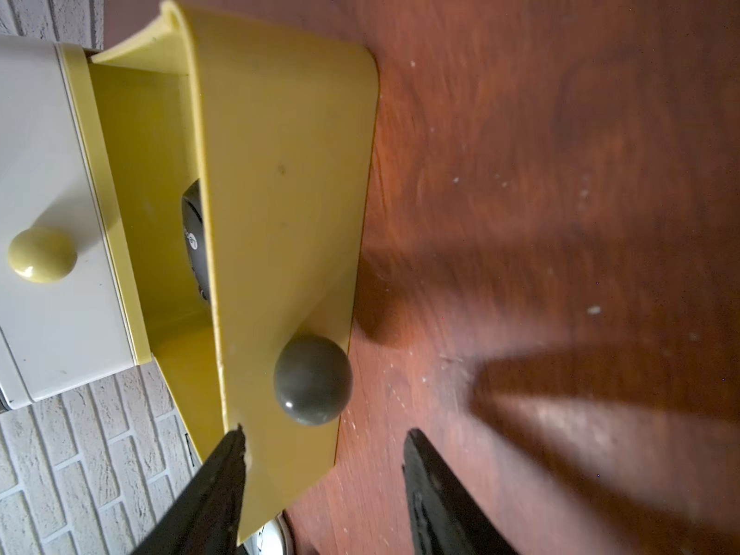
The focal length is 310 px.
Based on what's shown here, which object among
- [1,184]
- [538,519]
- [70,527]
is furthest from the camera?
[70,527]

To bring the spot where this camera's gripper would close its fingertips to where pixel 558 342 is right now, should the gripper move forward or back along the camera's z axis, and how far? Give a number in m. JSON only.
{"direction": "back", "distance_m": 0.020}

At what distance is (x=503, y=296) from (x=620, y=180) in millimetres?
31

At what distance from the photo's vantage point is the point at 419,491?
3.33 inches

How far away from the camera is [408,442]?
9.4cm

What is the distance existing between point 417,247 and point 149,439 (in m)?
0.830

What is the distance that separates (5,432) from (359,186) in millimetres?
825

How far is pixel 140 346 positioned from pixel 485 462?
22.6 centimetres

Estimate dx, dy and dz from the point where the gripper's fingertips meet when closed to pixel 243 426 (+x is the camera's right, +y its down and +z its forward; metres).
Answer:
(-0.029, -0.004, 0.002)

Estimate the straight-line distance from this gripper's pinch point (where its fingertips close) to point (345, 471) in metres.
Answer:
0.079

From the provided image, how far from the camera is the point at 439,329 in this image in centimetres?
9.7

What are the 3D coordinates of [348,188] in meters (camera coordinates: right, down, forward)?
(-0.008, -0.026, 0.098)

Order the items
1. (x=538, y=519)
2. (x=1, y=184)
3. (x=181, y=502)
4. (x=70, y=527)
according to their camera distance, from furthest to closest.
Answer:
(x=70, y=527) > (x=1, y=184) > (x=538, y=519) > (x=181, y=502)

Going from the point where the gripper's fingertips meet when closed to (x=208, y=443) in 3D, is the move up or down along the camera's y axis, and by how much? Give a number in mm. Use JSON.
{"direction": "down", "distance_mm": 35}

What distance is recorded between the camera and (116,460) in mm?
601

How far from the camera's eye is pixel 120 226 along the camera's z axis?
0.175m

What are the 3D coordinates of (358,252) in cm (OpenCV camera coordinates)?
(-0.5, -0.9, 11.3)

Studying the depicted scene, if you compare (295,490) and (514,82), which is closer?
(514,82)

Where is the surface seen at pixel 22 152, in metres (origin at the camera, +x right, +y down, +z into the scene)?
(-0.183, -0.061, 0.138)

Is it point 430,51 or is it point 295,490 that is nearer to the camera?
point 430,51

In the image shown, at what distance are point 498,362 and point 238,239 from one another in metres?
0.073

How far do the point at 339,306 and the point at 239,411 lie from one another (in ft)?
0.154

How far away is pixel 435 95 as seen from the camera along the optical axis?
8.1 centimetres

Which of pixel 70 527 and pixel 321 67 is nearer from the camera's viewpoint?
pixel 321 67

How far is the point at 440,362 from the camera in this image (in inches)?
3.95

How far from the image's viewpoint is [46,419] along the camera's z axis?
52.4 cm

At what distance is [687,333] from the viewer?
0.061 meters
